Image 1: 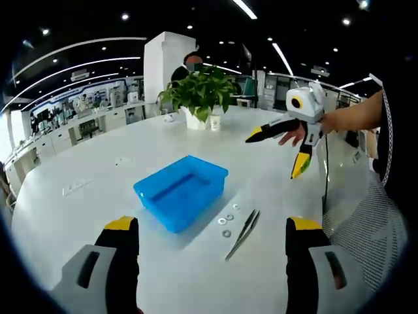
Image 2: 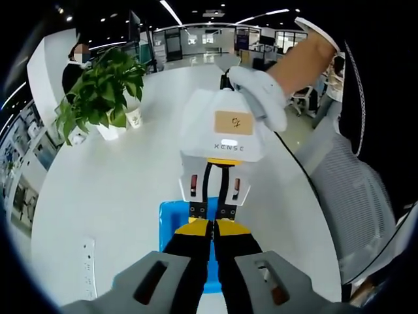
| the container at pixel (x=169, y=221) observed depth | 243 millimetres. |
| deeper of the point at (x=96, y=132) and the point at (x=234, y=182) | The point at (x=96, y=132). |
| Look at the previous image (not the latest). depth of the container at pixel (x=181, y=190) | 308 millimetres. |
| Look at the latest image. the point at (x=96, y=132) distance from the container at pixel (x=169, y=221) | 609 millimetres. |
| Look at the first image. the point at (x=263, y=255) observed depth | 165 millimetres. |
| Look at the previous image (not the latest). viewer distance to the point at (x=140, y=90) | 3848 millimetres. |
